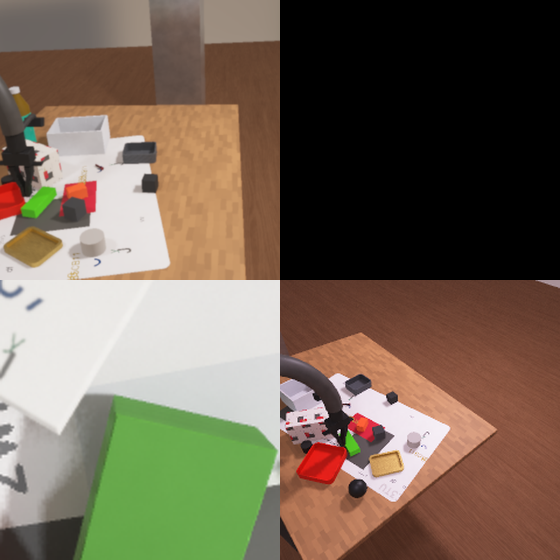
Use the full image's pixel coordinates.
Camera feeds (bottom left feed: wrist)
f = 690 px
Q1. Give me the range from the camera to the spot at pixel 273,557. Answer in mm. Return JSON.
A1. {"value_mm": 189}

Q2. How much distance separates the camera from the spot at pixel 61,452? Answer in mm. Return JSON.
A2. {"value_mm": 179}

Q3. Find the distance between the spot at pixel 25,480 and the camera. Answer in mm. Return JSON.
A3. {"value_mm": 181}

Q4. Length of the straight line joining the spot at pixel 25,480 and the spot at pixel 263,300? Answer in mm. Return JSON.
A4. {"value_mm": 75}

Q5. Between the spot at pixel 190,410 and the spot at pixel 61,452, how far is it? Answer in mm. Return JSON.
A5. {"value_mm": 35}

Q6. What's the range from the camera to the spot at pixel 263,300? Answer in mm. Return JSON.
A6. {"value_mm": 173}

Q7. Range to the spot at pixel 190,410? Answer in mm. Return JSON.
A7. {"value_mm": 179}

